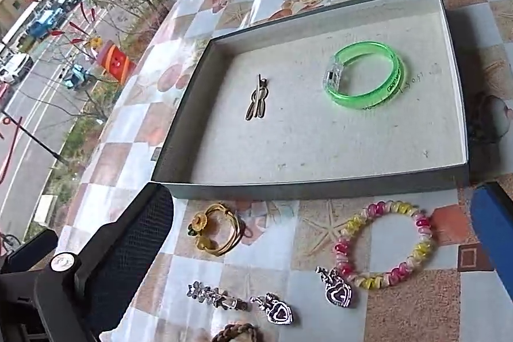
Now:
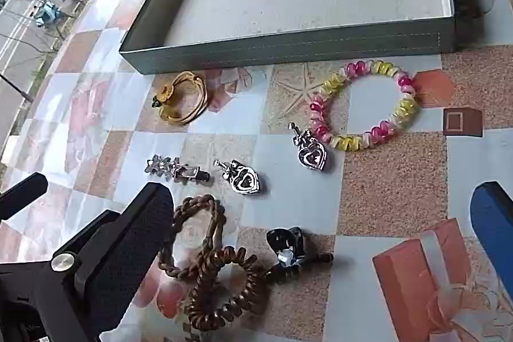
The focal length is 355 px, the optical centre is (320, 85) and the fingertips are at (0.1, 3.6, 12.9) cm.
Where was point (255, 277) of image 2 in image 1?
out of view
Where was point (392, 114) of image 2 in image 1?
[410, 256]
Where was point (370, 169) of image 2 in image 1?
[391, 304]
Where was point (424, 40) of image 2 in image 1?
[440, 182]
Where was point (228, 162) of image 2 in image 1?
[263, 295]
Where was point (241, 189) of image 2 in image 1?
[276, 320]
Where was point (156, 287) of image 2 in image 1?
out of view
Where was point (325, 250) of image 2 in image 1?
out of view
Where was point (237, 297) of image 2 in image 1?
out of view
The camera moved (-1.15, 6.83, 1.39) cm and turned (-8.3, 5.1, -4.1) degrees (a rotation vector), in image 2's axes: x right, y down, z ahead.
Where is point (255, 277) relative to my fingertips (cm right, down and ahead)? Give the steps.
In image 1: out of view, so can't triangulate
Estimated depth ~ 18.2 cm
Right of the camera ~ -3.8 cm
Down from the camera ~ 11.2 cm
Offset = (right, down, depth) - fingertips = (-3.8, 11.2, 18.2) - (0.1, 3.6, 12.9) = (-3.9, 7.6, 5.3) cm
Would closing now pinch that exact spot? no
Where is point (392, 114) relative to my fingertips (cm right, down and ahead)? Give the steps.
In image 1: (410, 256)
Lens distortion: too large to triangulate
Estimated depth ~ 21.9 cm
Right of the camera = (x - centre x) * depth / focal length = (392 - 320) * 21.9 / 355 = 4.4 cm
Down from the camera = (y - centre y) * depth / focal length = (114 - 85) * 21.9 / 355 = 1.8 cm
Offset = (right, down, depth) - fingertips = (4.4, 1.8, 21.9) - (0.1, 3.6, 12.9) = (4.3, -1.8, 9.0) cm
Would closing now pinch that exact spot? no
